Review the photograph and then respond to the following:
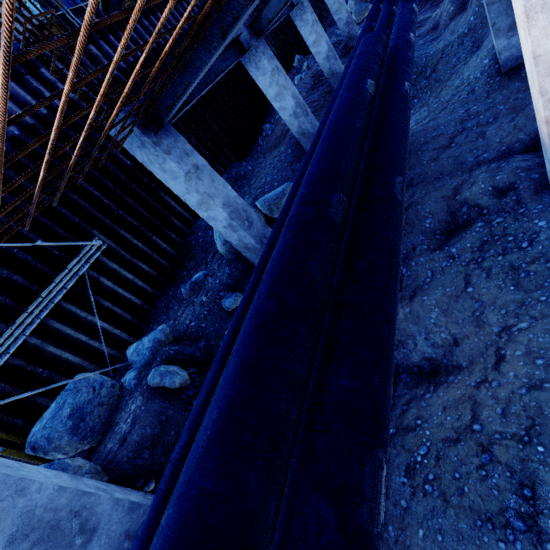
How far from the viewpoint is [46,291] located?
5.36 m

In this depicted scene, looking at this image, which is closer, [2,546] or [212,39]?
[2,546]

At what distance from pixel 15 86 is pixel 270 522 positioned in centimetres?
1063

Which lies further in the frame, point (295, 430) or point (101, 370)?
point (101, 370)

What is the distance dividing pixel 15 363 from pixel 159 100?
6318 millimetres

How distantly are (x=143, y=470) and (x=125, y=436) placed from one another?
2.25 ft

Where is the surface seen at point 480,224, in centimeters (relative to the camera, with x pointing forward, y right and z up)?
(443, 331, 81)

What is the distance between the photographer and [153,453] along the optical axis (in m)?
4.54

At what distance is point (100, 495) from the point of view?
10.3 feet

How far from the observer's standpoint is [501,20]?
18.5 feet

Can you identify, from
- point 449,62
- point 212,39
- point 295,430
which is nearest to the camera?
point 295,430

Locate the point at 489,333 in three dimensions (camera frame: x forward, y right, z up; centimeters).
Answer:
(342, 267, -73)

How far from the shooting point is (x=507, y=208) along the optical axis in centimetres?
423

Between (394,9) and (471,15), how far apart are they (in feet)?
10.5

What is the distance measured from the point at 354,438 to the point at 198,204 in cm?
474

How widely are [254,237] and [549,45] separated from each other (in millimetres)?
4550

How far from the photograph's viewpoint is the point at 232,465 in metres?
1.61

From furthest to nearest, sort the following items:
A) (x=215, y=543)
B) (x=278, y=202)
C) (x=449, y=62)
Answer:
(x=449, y=62)
(x=278, y=202)
(x=215, y=543)

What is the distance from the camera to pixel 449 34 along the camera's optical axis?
988 cm

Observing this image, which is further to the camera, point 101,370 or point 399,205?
point 101,370

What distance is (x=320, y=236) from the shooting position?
8.81 feet

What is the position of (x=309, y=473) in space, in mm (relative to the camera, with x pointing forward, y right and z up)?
(1868, 236, -1351)

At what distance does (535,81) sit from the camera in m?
2.61
